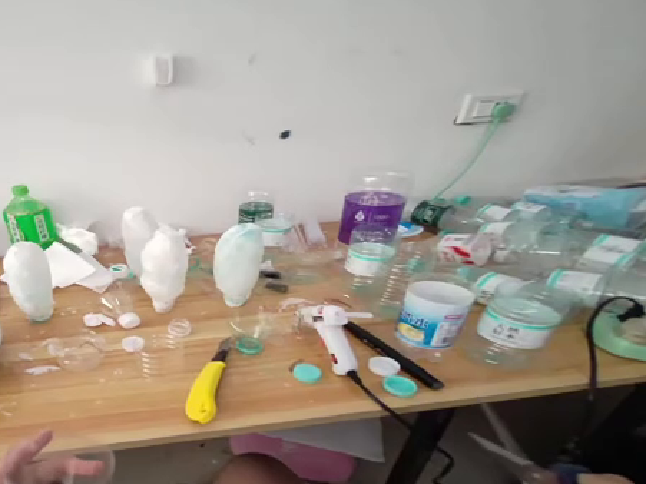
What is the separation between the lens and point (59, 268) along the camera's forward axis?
706mm

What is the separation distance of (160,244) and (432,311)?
1.096ft

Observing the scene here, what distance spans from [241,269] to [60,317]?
0.297 m

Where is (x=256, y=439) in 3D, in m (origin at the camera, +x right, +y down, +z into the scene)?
(-0.126, 0.550, 0.982)

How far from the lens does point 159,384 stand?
52.3 cm

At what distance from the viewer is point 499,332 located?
64.0 centimetres

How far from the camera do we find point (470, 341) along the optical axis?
0.709 m

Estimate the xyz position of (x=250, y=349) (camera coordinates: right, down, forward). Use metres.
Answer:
(-0.087, 0.187, 0.614)

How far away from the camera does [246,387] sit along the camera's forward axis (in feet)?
1.799

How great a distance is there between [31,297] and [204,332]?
0.853 feet

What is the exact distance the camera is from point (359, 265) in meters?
0.767

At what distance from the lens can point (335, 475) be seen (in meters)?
1.088

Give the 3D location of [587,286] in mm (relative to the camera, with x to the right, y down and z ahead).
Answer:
(315, 81, 815)

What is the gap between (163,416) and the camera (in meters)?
0.471

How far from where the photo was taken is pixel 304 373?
594 millimetres
